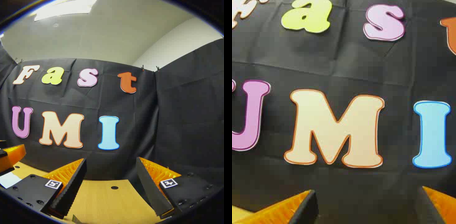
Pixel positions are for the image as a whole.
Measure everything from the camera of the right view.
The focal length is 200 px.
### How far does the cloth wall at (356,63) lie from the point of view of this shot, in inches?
Around 28.4 inches

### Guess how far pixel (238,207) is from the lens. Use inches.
Around 26.5 inches

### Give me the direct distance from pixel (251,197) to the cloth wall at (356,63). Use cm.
Around 73.2 centimetres

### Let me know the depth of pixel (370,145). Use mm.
Around 670 millimetres

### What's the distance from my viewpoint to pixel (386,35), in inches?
Around 29.6 inches

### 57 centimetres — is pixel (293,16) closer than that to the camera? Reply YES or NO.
NO

